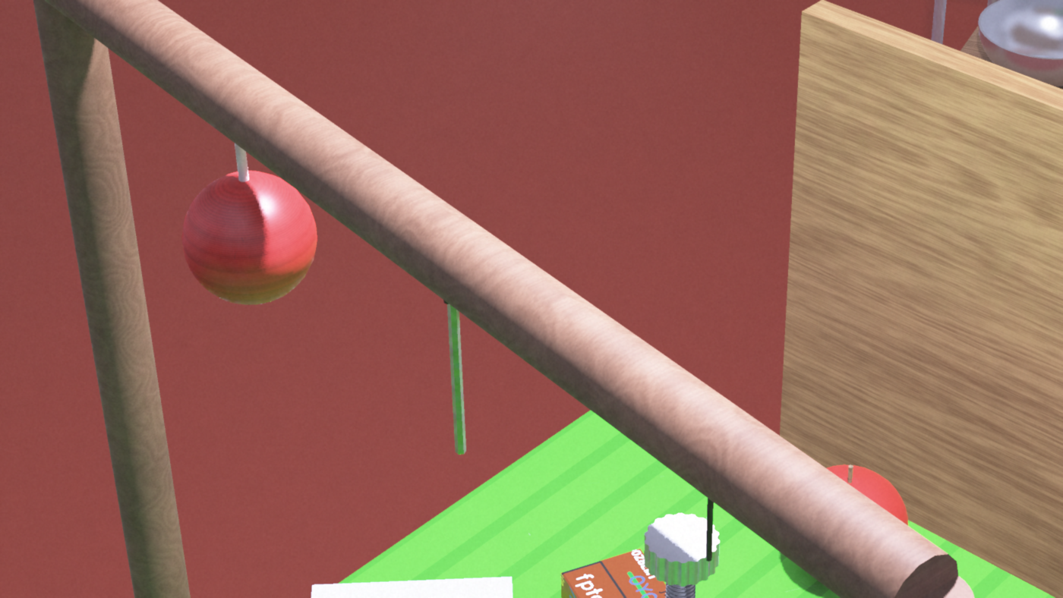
Based on this photo, what's the distance between the surface at (782, 546) and the ball at (249, 238)? In cm, please. Reply in plain English. Roughly 24.3 cm.
Given the ball at (249, 238) and the surface at (905, 512), return the one farther from the camera. Reply in plain English. Farther: the surface at (905, 512)
Which is at a greater distance from the camera, the surface at (904, 206) or the surface at (48, 43)? Reply in plain English. Probably the surface at (904, 206).
How far off is the surface at (782, 546) from whoever took this picture? In cm, please. Reply in plain English. Depth: 50.7 cm.
